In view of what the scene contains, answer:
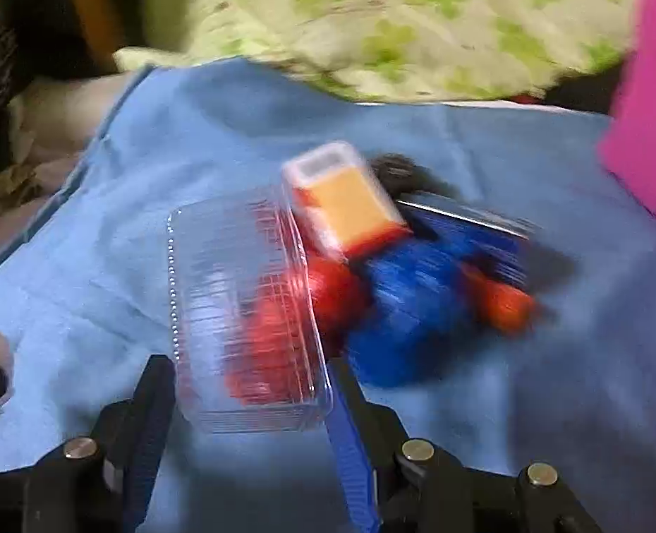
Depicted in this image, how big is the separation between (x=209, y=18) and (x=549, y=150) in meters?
0.757

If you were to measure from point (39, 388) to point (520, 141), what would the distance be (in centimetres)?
58.7

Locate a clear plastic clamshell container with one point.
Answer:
(243,306)

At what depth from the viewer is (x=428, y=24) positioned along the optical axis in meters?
0.706

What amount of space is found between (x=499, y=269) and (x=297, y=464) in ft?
0.588

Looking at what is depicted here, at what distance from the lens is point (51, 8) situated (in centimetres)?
69.8

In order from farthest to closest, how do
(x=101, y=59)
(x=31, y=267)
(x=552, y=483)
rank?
(x=101, y=59), (x=31, y=267), (x=552, y=483)

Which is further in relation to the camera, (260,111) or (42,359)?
(260,111)

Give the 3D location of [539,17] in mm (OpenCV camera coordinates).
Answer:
(431, -458, 658)

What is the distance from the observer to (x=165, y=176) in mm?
496

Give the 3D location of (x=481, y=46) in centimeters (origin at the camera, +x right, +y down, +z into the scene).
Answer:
(30.1, -39.3, 69.3)

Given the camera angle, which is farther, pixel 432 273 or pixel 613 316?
pixel 613 316

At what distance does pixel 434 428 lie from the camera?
0.760ft

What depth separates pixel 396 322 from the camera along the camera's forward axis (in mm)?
240

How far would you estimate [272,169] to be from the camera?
0.488m

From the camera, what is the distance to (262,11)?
71.3cm

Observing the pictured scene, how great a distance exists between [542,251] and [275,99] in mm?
415

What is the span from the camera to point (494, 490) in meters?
0.076
